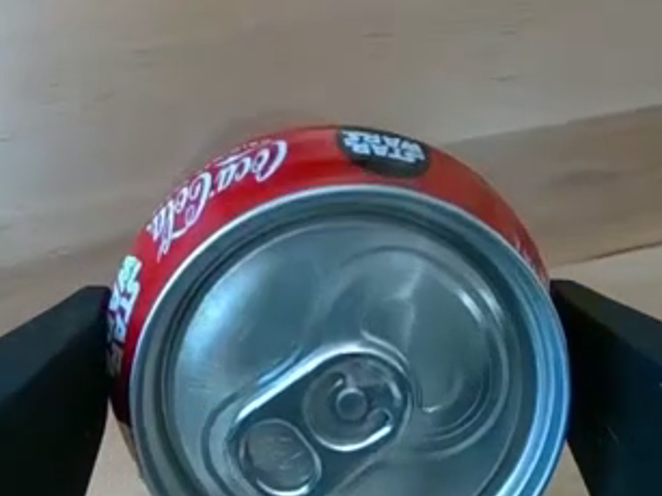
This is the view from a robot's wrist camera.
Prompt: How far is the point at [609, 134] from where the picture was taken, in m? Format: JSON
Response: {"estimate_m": 0.222}

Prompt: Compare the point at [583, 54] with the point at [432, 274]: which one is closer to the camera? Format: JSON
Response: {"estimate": "point at [432, 274]"}

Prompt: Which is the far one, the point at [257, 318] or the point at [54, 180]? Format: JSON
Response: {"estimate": "point at [54, 180]"}

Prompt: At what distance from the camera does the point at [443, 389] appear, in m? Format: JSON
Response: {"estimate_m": 0.093}

